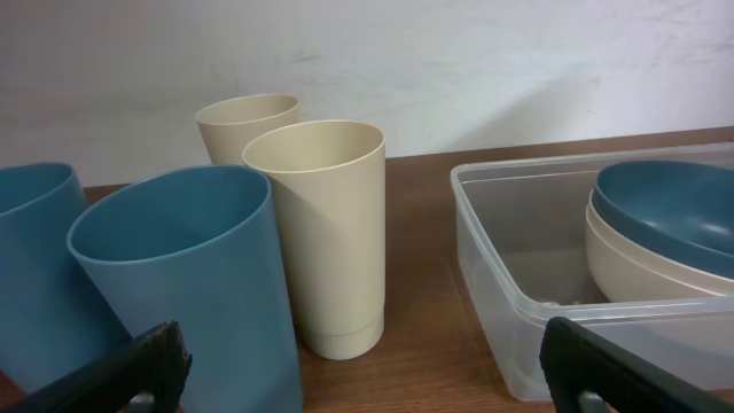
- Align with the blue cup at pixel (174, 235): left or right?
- Left.
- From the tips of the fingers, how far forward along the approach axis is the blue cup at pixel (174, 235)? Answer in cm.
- 12.2 cm.
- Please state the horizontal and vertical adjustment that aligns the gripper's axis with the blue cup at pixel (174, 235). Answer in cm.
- 11.6 cm to the left, 4.1 cm down.
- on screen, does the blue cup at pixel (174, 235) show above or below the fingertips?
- Above.
